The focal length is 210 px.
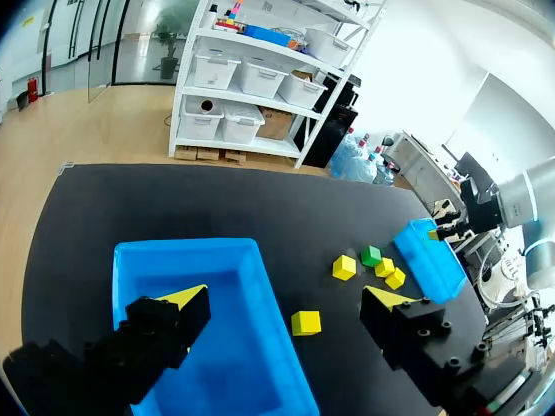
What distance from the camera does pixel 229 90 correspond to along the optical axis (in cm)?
120.0

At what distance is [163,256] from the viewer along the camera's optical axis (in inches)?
8.28

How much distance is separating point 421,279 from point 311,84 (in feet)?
4.582

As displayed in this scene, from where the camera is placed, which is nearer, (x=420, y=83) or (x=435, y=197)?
(x=420, y=83)

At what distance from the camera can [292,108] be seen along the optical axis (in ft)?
4.660

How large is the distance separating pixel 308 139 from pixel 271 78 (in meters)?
0.636

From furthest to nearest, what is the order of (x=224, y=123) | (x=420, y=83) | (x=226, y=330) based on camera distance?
(x=420, y=83) > (x=224, y=123) > (x=226, y=330)

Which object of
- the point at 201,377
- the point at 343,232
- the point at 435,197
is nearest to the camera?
the point at 201,377

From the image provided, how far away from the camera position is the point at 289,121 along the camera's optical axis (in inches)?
65.21

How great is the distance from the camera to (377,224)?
50.9 cm

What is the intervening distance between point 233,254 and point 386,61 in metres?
2.661

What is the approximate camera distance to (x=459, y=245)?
65.40 inches

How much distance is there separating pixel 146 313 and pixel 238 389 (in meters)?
0.203

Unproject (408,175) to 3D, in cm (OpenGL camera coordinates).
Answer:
(210.2, 53.6, -289.7)

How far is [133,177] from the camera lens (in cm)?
32.4

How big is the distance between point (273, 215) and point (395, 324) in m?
0.331

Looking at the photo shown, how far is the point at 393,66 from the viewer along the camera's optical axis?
1807 mm

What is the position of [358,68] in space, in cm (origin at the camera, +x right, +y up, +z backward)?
(86.4, 153.0, -180.4)

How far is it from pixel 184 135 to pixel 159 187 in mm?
1231

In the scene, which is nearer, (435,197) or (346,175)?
(346,175)

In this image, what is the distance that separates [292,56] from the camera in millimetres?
1122

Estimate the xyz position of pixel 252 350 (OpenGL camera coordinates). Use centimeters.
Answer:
(-3.3, -17.7, -21.7)

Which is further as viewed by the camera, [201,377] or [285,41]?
[285,41]
